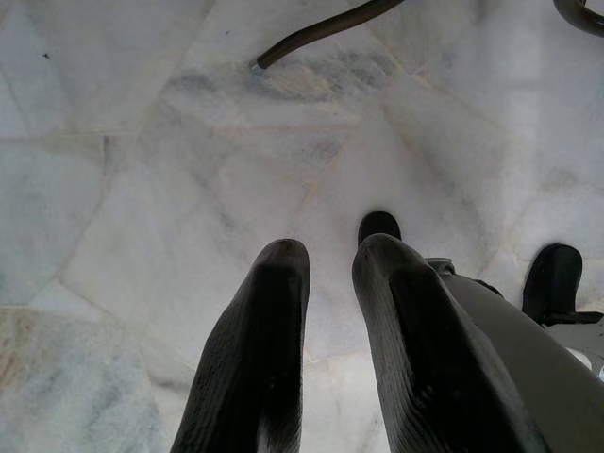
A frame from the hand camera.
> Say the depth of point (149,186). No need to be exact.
It's about 27 inches away.
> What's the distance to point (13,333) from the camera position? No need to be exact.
That's 28 inches.
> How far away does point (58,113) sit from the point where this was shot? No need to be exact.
Estimated at 27 inches.
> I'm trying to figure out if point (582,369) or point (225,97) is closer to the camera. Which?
That's point (582,369).
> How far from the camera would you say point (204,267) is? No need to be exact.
27 inches from the camera.
